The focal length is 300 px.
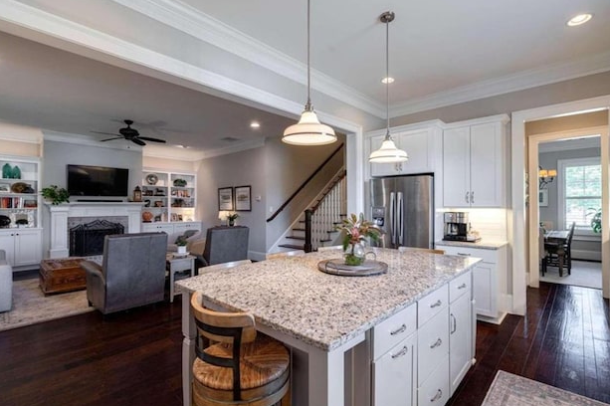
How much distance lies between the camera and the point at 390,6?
246 centimetres

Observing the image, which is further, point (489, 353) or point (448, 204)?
point (448, 204)

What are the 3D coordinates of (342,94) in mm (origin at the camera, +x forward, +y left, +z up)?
(4152, -525, 1507)

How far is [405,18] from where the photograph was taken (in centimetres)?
262

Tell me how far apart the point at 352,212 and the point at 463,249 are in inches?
61.7

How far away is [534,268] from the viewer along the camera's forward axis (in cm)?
509

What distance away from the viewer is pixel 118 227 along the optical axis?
24.5 ft

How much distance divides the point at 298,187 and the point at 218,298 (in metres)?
6.30

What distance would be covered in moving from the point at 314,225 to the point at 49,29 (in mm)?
5415

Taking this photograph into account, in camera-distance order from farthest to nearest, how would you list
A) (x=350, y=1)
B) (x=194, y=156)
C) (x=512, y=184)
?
1. (x=194, y=156)
2. (x=512, y=184)
3. (x=350, y=1)

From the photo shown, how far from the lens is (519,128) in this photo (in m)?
3.79

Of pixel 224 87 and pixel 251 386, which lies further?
pixel 224 87

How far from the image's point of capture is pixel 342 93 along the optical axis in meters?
4.14

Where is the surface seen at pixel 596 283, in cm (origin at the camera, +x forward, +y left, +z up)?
(507, -495, -136)

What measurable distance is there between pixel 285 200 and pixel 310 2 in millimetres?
5342

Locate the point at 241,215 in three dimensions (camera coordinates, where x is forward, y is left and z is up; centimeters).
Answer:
(780, 164, -32)

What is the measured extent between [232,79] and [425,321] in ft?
8.48

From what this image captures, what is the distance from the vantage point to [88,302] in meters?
4.25

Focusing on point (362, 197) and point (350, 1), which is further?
point (362, 197)

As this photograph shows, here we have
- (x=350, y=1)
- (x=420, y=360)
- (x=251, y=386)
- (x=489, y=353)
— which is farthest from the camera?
(x=489, y=353)

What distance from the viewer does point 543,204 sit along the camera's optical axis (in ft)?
25.2

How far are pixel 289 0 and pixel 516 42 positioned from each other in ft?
7.67

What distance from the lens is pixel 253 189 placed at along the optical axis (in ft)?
24.6
